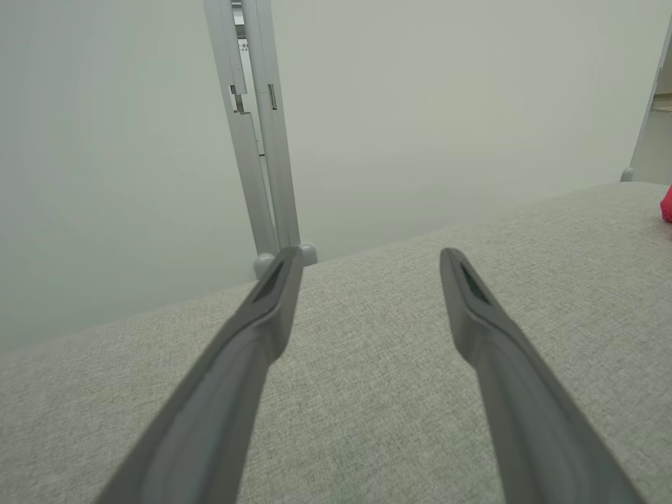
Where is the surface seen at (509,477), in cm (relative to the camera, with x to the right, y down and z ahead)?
(3.3, 4.4, 6.4)

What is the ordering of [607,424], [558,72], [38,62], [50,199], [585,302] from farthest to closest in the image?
1. [558,72]
2. [50,199]
3. [38,62]
4. [585,302]
5. [607,424]

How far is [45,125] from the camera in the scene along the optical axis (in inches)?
16.10

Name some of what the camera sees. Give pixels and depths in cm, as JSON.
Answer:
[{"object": "grey metal post", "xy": [249, 141], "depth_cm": 50.2}]

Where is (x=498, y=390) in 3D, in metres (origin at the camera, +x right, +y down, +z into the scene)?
(0.035, 0.030, 0.072)

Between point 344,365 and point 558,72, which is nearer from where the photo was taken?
point 344,365

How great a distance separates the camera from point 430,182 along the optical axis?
650mm

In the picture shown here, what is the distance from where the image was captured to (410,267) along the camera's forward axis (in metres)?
0.278

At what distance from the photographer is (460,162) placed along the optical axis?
0.657 metres

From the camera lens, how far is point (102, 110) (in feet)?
1.391

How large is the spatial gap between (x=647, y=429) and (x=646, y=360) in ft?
0.154

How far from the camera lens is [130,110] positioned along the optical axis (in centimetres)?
43.4

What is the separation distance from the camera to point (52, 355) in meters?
0.230

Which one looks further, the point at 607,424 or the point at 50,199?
the point at 50,199

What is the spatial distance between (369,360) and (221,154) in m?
0.408

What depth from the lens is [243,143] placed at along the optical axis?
50.1 centimetres

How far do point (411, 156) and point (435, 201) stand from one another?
117 mm

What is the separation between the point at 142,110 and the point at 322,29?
10.37 inches
